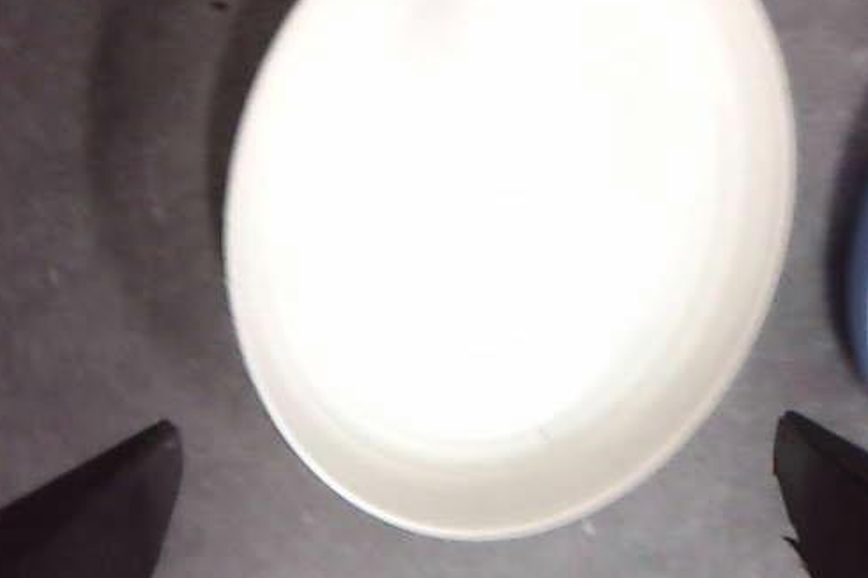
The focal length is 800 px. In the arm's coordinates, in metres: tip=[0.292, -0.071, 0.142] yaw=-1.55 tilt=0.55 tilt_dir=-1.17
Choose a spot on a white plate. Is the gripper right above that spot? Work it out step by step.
White plate: at (513, 174)
Going straight down, the gripper lands at: (282, 299)
Offset right in the picture ≈ 0.081 m
Offset up in the picture ≈ 0.030 m
Picture right, in the arm's axes = (cos(yaw), sin(yaw)) = (cos(-1.55), sin(-1.55)) = (0.021, -1.000)
Picture up, in the arm's axes = (-sin(yaw), cos(yaw)) = (1.000, 0.021)
Move = offset right * picture right + offset up * picture up = 0.081 * (0.021, -1.000) + 0.030 * (1.000, 0.021) = (0.032, -0.080) m
New position = tip + move = (0.292, -0.071) + (0.032, -0.080) = (0.324, -0.151) m
Distance to move = sqrt(0.032^2 + (-0.080)^2) = 0.086 m
Lined up (within 0.02 m)? 0.086 >= 0.02, so no
